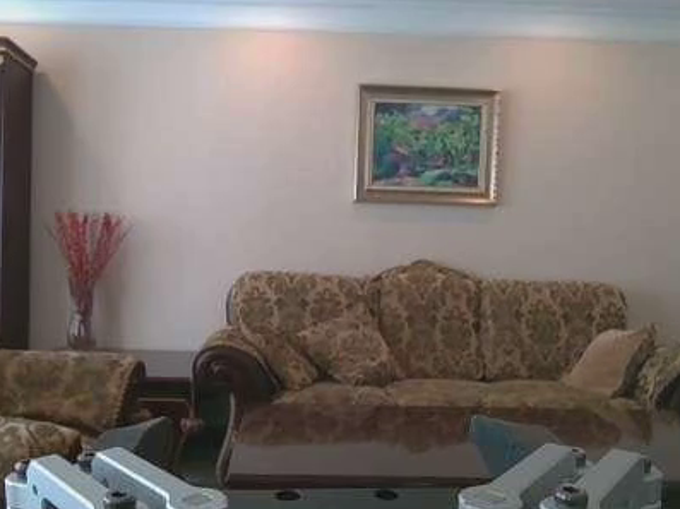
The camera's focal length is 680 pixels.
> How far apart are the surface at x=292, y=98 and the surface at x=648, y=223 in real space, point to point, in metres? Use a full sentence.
The segment joining the surface at x=292, y=98 and the surface at x=648, y=223 has a length of 2.15 m.
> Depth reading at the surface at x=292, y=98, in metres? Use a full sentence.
Looking through the camera, the surface at x=292, y=98 is about 3.80 m away.
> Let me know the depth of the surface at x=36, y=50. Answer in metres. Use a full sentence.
The distance between the lens and the surface at x=36, y=50 is 3.67 m.
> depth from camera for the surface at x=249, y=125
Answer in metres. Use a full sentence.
In this image, the depth of the surface at x=249, y=125 is roughly 3.78 m.
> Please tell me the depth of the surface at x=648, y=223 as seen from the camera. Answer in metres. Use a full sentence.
The surface at x=648, y=223 lies at roughly 3.98 m from the camera.
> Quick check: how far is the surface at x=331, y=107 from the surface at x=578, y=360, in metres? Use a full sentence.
Measured point to point, the surface at x=331, y=107 and the surface at x=578, y=360 are 1.89 m apart.
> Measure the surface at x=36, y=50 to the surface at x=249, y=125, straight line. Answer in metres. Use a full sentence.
The surface at x=36, y=50 and the surface at x=249, y=125 sit about 1.26 m from each other.
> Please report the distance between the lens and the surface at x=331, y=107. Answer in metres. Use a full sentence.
The camera sees the surface at x=331, y=107 at a depth of 3.82 m.
